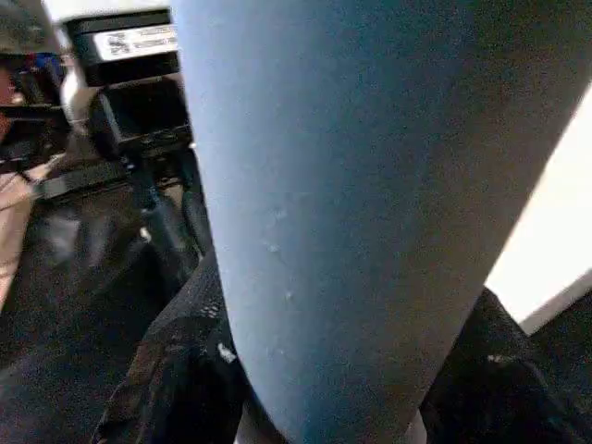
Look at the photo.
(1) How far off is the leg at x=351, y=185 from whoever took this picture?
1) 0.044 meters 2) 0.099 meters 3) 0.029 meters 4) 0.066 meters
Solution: 1) 0.044 meters
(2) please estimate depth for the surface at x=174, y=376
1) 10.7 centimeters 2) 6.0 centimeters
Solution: 2) 6.0 centimeters
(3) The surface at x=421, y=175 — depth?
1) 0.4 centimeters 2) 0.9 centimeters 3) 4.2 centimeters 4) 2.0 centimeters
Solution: 3) 4.2 centimeters
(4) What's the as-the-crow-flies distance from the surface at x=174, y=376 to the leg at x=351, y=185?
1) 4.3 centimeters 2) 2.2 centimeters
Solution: 1) 4.3 centimeters
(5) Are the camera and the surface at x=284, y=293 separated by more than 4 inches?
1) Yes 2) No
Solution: 2) No
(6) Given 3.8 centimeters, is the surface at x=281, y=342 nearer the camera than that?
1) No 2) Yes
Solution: 1) No
